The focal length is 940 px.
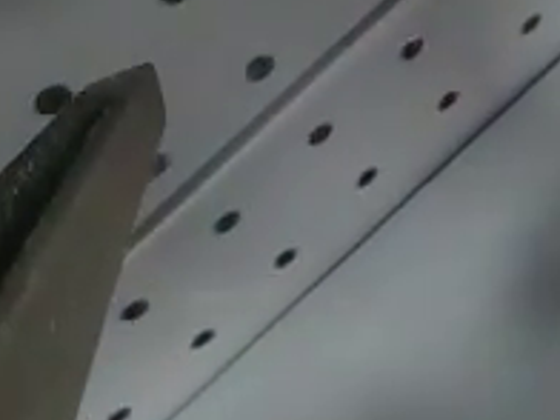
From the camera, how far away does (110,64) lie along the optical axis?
0.148m

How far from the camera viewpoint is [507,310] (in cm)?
18.8

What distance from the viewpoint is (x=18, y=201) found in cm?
10.5

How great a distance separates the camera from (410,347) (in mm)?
194

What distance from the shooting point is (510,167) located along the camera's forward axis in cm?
19.9

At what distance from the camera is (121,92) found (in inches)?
4.72

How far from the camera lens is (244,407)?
0.206 m

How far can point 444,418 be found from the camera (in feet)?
0.608

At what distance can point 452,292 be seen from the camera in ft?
0.637
